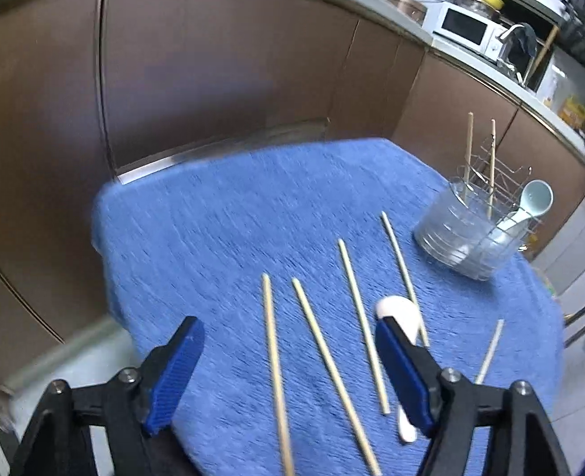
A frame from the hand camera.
In camera coordinates, the blue towel at (x=214, y=235) has a depth of 28.0 cm.
Between the blue towel at (x=214, y=235) and the spot at (x=305, y=465), the distance is 23.2 cm.
Looking through the camera, the spot at (x=305, y=465) is about 15.0 cm away.
From where the picture was taken, the spot at (x=208, y=414) is about 16.3 cm away.
The straight-line distance between the spot at (x=306, y=410) and the spot at (x=208, y=414) is 7.5 cm.
In this image, the depth of the spot at (x=126, y=56) is roughly 24.8 cm.
The vector from the spot at (x=126, y=56) to the spot at (x=518, y=222) has a length of 55.4 cm.
